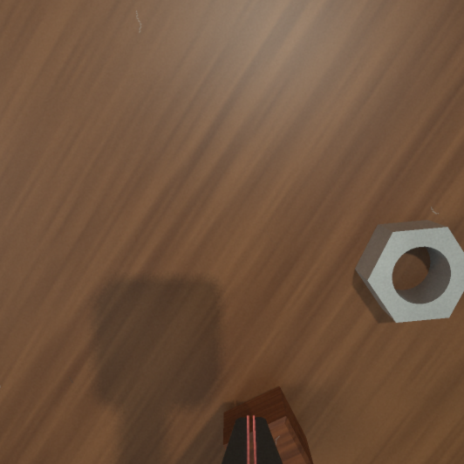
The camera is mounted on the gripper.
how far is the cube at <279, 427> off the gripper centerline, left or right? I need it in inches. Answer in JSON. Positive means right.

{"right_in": 0.4}

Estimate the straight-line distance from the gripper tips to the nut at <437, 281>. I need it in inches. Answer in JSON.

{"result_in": 3.3}

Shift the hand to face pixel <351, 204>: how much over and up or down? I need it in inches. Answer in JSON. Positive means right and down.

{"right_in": 1.5, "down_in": -2.5}

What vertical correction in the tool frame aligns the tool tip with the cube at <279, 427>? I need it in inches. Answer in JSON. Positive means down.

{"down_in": 0.4}

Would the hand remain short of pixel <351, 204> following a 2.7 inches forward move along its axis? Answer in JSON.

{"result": false}

